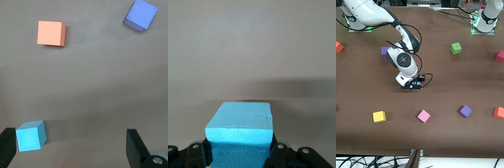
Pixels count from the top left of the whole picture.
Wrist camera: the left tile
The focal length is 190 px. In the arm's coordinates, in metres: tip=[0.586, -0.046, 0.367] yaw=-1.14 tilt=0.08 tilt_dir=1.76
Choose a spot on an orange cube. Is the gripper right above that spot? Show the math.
Orange cube: pixel (51, 34)
Going straight down, the gripper lands at: (91, 74)
Gap right in the picture ≈ -0.097 m
Gap up in the picture ≈ 0.114 m
Picture right, in the arm's axes = (cos(yaw), sin(yaw)) = (cos(-1.14), sin(-1.14)) = (0.418, -0.909)
Picture up, in the arm's axes = (-sin(yaw), cos(yaw)) = (0.909, 0.418)
Move = gap right × picture right + gap up × picture up = -0.097 × (0.418, -0.909) + 0.114 × (0.909, 0.418) = (0.063, 0.136) m
Goal = tip + move = (0.586, -0.046) + (0.063, 0.136) = (0.649, 0.090) m
Distance to move = √(0.063² + 0.136²) = 0.150 m
Lined up (within 0.02 m)? 0.150 ≥ 0.02, so no
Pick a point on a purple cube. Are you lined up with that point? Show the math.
Purple cube: pixel (140, 14)
Going straight down, the gripper lands at: (91, 74)
Gap right in the picture ≈ 0.128 m
Gap up in the picture ≈ 0.156 m
Picture right, in the arm's axes = (cos(yaw), sin(yaw)) = (cos(-1.14), sin(-1.14)) = (0.418, -0.909)
Picture up, in the arm's axes = (-sin(yaw), cos(yaw)) = (0.909, 0.418)
Move = gap right × picture right + gap up × picture up = 0.128 × (0.418, -0.909) + 0.156 × (0.909, 0.418) = (0.195, -0.051) m
Goal = tip + move = (0.586, -0.046) + (0.195, -0.051) = (0.781, -0.097) m
Distance to move = √(0.195² + (-0.051)²) = 0.202 m
Lined up (within 0.02 m)? 0.202 ≥ 0.02, so no
